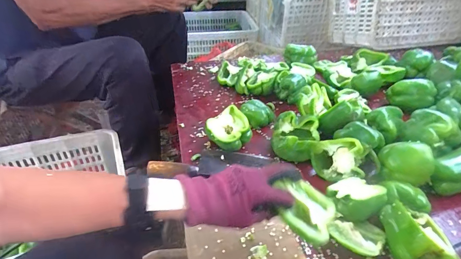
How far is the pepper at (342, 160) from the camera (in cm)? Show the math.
Edges: (310, 153), (366, 154)
True size ≈ 11.1 cm
Size in the image = √((366 - 310)² + (154 - 153)²) = 56 px
Focal length ≈ 290 px
Depth = focal length · true size / size in the image = 290 · 11.1 / 56 = 57.5 cm
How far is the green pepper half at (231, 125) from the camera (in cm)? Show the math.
Edges: (209, 139), (246, 116)
True size ≈ 9.7 cm
Size in the image = √((246 - 209)² + (139 - 116)²) = 44 px
Depth = focal length · true size / size in the image = 290 · 9.7 / 44 = 63.9 cm
